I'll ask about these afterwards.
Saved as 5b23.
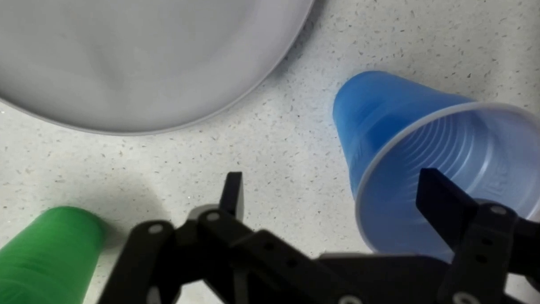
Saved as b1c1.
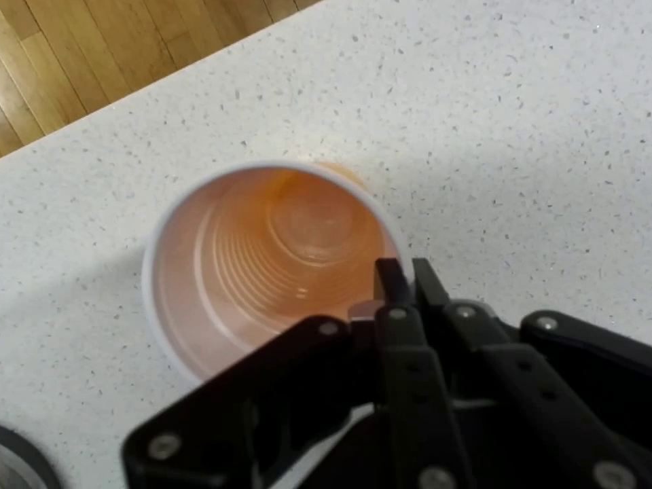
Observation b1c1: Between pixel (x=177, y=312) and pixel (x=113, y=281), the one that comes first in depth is pixel (x=177, y=312).
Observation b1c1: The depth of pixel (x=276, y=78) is 257mm.
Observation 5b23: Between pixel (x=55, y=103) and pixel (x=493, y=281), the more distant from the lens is pixel (x=55, y=103).
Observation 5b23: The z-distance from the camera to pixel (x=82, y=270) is 243mm.
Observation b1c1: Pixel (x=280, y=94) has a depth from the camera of 260mm.
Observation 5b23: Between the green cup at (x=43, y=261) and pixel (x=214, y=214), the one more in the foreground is pixel (x=214, y=214).
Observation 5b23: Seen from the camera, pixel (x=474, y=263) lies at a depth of 81mm.
